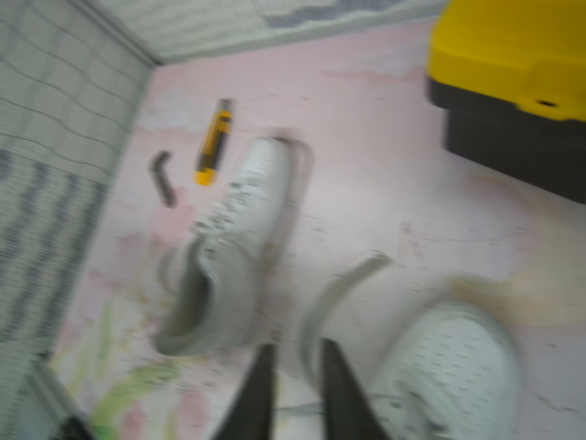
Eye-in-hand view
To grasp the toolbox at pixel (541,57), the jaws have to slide right.
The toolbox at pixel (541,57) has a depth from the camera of 12.7 centimetres.
